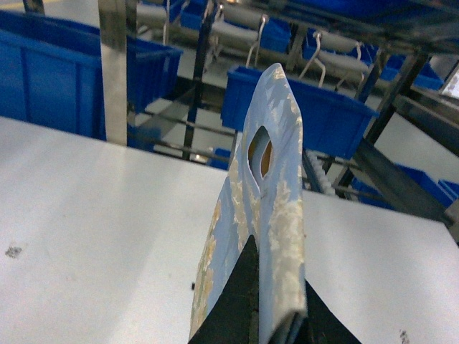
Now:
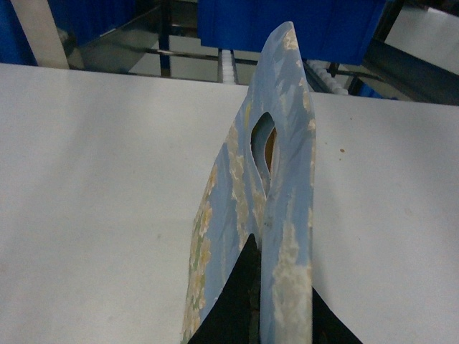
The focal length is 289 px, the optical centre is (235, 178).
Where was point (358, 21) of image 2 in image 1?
[350, 126]
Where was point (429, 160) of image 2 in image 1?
[370, 253]
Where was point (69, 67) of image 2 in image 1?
[127, 145]
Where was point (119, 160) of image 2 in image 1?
[152, 220]
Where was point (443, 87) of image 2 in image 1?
[410, 190]
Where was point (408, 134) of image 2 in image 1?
[360, 230]
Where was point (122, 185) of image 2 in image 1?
[152, 239]
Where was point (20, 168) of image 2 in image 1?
[89, 217]
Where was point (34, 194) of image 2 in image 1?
[97, 236]
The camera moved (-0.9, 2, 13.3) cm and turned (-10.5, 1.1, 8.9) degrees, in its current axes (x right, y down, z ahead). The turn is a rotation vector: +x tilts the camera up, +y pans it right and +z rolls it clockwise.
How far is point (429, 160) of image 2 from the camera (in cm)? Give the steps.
In image 1: (370, 253)
Lens distortion: small
Without the rotation = (370, 253) rotated by (10.5, -1.1, -8.9) degrees = (366, 178)
Disparity in x = 366 - 429 = -63 px
Pixels from centre = 366 - 235 = 131 px
Depth = (focal length * move right - pixels from centre * move ahead) / disparity = (289 * (-0.9) - 131 * 13.3) / (-63) = (-260.1 - 1742.3) / (-63) = -2002.4 / (-63) = 31.8 cm
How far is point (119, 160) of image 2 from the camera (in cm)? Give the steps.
In image 1: (152, 220)
Lens distortion: small
Without the rotation = (152, 220) rotated by (10.5, -1.1, -8.9) degrees = (151, 180)
Disparity in x = 151 - 119 = 32 px
Pixels from centre = 151 - 235 = -84 px
Depth = (focal length * move right - pixels from centre * move ahead) / disparity = (289 * (-0.9) - (-84) * 13.3) / 32 = (-260.1 - (-1117.2)) / 32 = 857.1 / 32 = 26.8 cm
